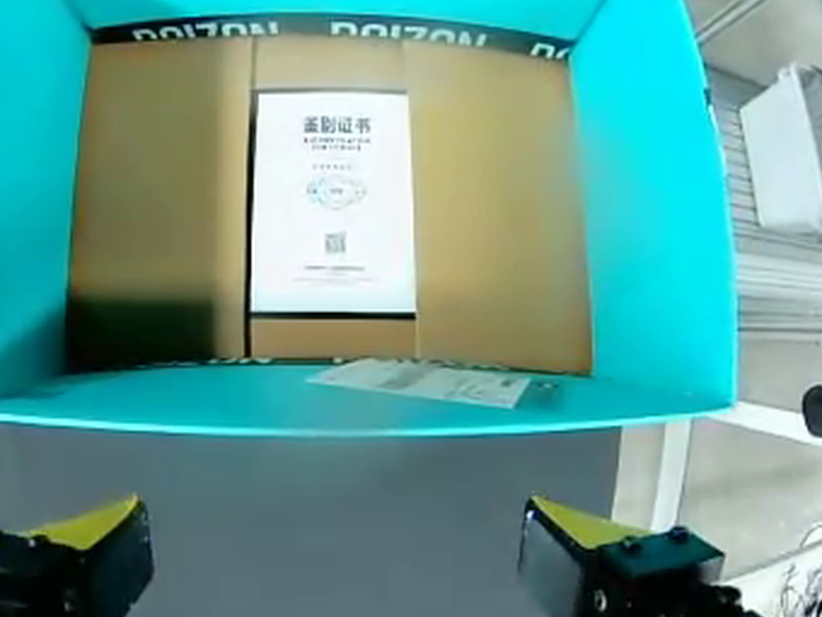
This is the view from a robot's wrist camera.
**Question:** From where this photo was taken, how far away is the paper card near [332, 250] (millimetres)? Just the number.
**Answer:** 346

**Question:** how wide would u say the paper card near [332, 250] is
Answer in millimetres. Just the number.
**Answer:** 111

